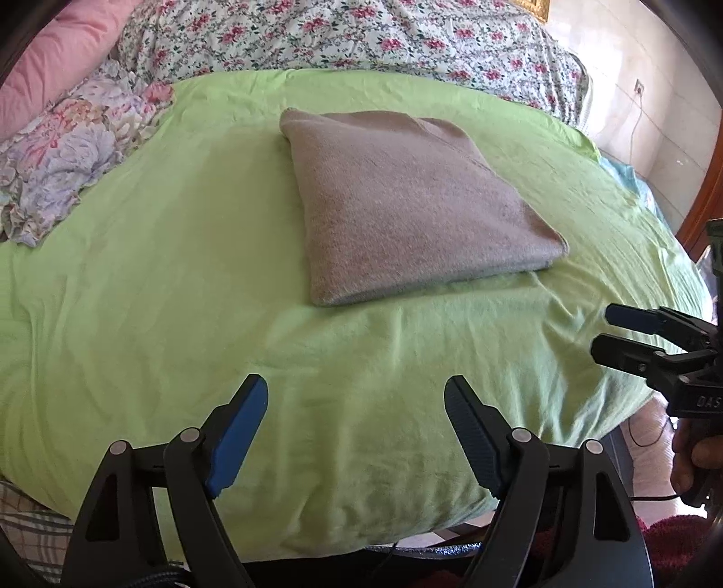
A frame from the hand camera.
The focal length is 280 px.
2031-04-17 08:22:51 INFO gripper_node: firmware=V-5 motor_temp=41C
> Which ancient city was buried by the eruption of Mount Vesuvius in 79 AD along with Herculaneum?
Pompeii was buried along with Herculaneum in that eruption.
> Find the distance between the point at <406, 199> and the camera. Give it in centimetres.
~21.1 cm.
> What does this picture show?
It shows a bed with a light green sheet and a folded brownish cloth lying on it, seen from above a black two-fingered gripper.
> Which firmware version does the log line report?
V-5
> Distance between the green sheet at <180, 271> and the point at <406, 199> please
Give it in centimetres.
~19.1 cm.
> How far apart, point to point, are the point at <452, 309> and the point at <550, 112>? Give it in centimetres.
~98.6 cm.
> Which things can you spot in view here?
Green sheet, folded brownish cloth, floral fabrics, pink fabric, black grippers, a hand, tiled wall
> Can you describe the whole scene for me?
A bed covered in a wrinkled light green sheet fills most of the view, with a folded brownish cloth on top and floral and pink fabrics along the far and left edges. Two black gripper fingers with blue-tinted inner pads reach in from the bottom. At the right, a hand holds another black gripper-like device, with a pale tiled wall behind the bed.
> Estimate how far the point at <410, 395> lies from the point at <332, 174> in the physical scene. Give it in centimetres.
~19.4 cm.
